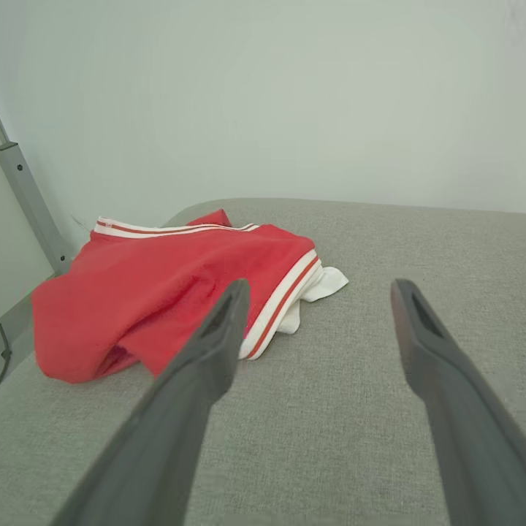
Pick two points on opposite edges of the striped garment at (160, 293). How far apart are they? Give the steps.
Real size ≈ 23.7 cm
Opposite edges: (32, 307), (342, 274)
Size in the image = √((342 - 32)² + (307 - 274)²) = 312 px
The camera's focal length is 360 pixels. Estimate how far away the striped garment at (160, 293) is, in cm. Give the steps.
Depth = focal length · real size / size in the image = 360 · 23.7 / 312 = 27.3 cm
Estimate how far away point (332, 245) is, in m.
0.379
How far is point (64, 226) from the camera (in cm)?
79.3
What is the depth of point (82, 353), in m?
0.236
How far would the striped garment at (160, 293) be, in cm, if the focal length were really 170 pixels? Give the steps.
Depth = focal length · real size / size in the image = 170 · 23.7 / 312 = 12.9 cm
